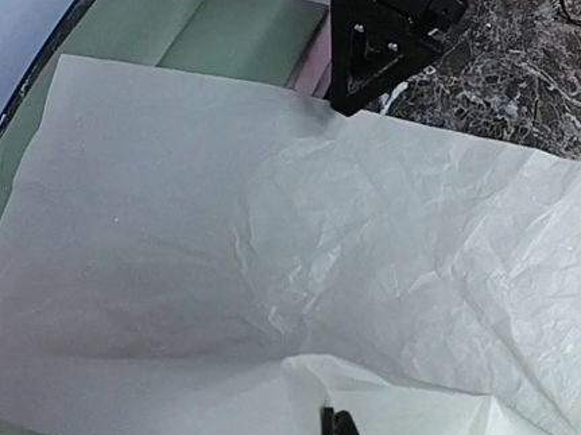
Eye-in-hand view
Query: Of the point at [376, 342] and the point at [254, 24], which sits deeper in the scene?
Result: the point at [254, 24]
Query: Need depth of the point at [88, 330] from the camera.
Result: 0.325 m
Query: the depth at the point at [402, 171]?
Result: 0.308 m
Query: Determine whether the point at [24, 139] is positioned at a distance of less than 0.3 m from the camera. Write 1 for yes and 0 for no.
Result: 0
